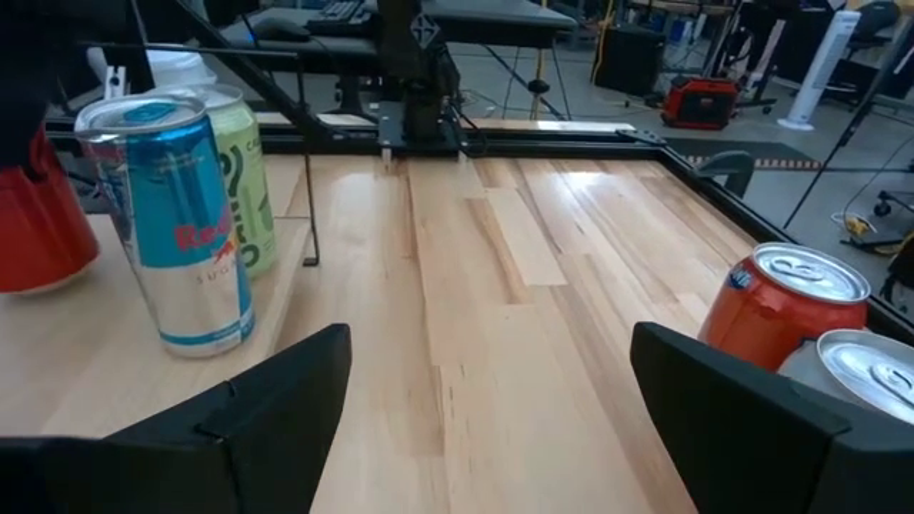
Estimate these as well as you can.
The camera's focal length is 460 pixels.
Where would you grab the red can located at (49, 252), its right or left side, to pull it out toward the nearest side edge of the image?
=> left
Would the centre of the photo get closer to the red can located at (49, 252) if the red can located at (49, 252) were nudged slightly rightward?
=> yes
Would a small move of the gripper to the camera's left take it farther from the blue can located at (144, 133)?
=> no
Suppose you list the objects from nearest to farthest relative to the camera. Is the red can located at (49, 252) listed later than the blue can located at (144, 133)?
=> yes
